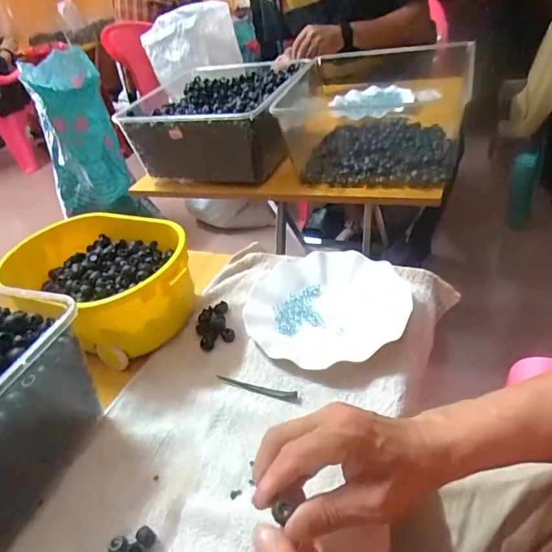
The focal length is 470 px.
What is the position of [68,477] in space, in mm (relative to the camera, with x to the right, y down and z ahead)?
(-184, 178, 420)

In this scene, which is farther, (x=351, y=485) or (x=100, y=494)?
(x=100, y=494)

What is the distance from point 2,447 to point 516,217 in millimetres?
1308

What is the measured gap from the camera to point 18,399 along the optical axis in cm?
37.6

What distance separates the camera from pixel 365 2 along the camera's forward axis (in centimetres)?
135.3

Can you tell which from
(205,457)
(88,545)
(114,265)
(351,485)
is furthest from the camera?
(114,265)

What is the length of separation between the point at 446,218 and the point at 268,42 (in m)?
0.851

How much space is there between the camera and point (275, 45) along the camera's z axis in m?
1.562

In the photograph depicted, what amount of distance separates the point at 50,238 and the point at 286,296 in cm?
32.7

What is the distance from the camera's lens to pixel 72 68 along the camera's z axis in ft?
5.506

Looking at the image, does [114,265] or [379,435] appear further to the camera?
[114,265]

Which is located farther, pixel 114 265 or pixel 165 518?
pixel 114 265

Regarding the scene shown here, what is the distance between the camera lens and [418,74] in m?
1.270

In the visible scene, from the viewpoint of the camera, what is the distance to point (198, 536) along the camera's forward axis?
37.5 cm

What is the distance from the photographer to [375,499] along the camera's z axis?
301 mm

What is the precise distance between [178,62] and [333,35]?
526mm

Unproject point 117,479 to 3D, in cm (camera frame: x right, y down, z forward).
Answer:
(-14.0, 18.0, 42.1)

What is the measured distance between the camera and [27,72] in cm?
153.2

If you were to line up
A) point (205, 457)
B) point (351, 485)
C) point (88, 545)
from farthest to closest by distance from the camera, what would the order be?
1. point (205, 457)
2. point (88, 545)
3. point (351, 485)

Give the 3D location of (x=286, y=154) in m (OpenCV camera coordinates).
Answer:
(0.018, -0.208, 0.813)

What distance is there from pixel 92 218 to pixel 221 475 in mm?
381

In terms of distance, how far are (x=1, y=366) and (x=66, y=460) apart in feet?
0.317

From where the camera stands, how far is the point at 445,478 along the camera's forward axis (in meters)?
0.334
